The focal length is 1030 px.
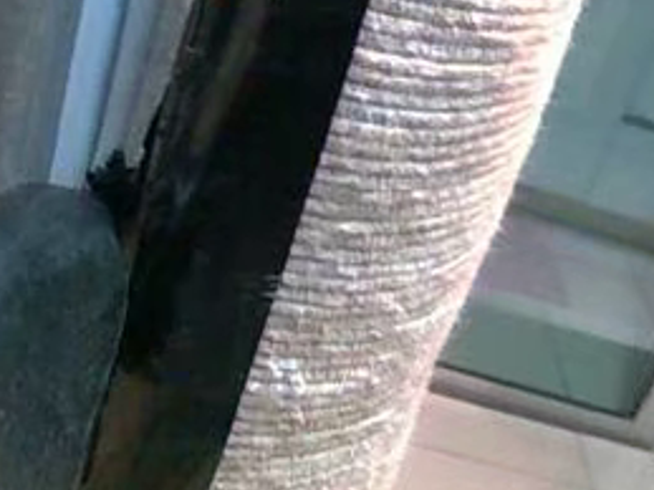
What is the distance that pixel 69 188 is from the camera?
94mm

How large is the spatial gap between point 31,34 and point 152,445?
4.2 cm

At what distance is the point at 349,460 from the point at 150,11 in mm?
55

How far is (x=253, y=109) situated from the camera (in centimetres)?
8.7

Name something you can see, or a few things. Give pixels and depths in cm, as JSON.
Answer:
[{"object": "black door seal", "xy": [299, 3], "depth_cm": 8.2}]

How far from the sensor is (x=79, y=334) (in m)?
0.09

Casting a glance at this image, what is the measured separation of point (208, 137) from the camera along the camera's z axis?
89mm

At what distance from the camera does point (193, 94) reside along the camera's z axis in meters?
0.09

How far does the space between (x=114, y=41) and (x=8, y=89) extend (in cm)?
1.4

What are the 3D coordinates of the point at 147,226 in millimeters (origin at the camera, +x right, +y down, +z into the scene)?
(-16, -2, 96)

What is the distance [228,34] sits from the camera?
8.4 centimetres

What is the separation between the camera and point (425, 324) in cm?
11.2

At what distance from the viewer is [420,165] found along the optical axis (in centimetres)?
9.5

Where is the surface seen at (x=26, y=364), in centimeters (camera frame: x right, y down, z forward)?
(-2.2, 0.9, 7.7)
